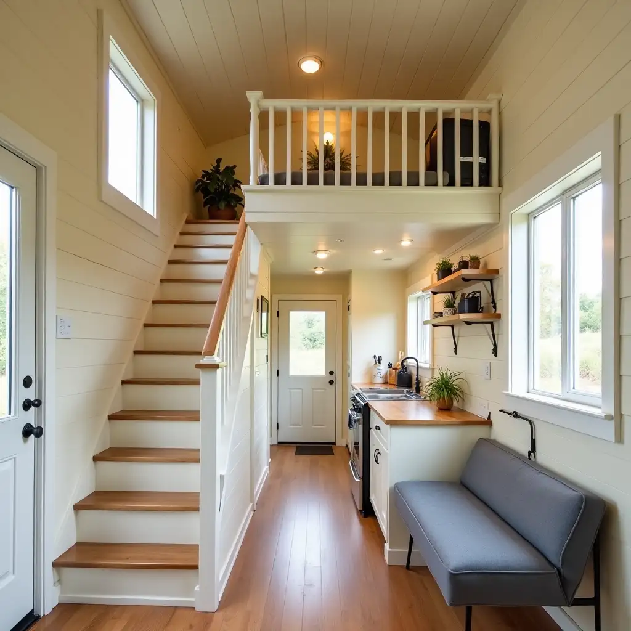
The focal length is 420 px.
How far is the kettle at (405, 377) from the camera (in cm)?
451.2
